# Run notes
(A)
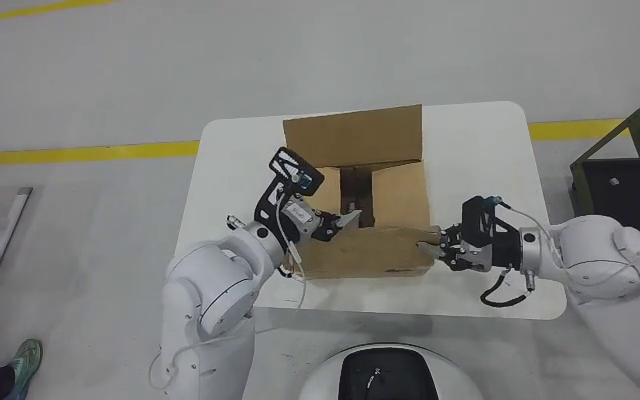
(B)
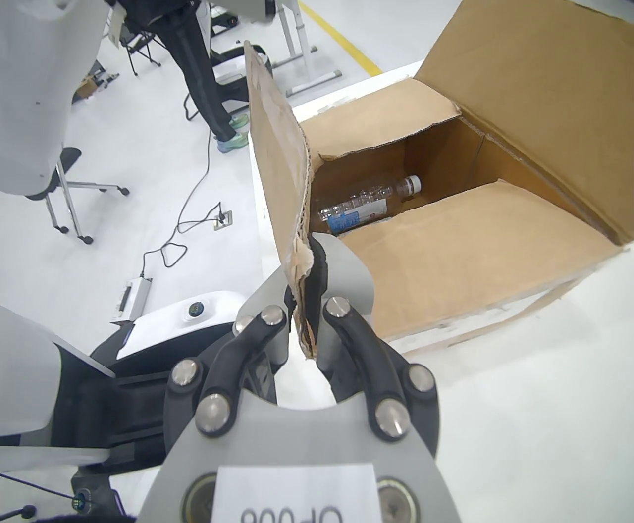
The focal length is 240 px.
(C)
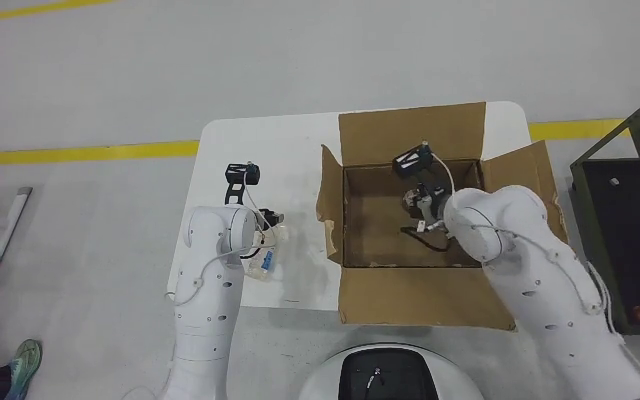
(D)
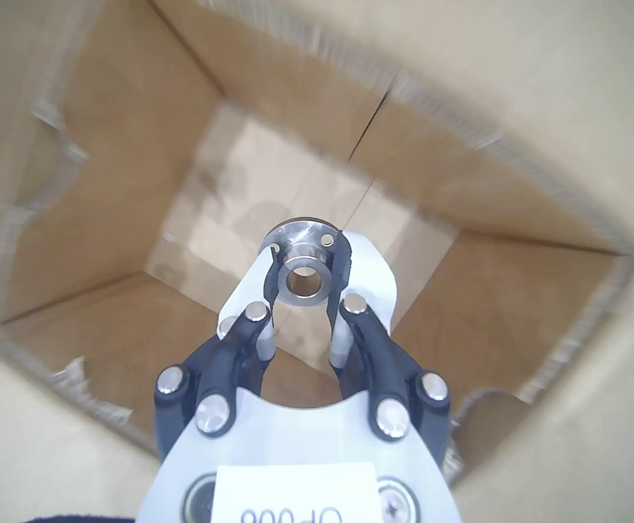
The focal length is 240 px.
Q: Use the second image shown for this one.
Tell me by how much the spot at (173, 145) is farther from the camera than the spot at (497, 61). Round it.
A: 1.8 m
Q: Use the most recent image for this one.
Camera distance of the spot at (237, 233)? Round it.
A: 0.3 m
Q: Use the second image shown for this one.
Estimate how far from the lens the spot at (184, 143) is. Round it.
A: 2.0 m
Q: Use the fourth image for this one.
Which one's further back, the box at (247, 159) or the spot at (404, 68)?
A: The box at (247, 159)
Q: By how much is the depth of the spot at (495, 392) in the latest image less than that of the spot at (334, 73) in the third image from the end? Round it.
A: 1.8 m
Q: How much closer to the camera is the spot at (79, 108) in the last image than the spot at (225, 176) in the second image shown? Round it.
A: 1.5 m
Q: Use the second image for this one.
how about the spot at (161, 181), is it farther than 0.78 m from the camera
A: Yes
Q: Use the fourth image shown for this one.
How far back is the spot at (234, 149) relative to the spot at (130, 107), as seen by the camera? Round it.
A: 0.1 m
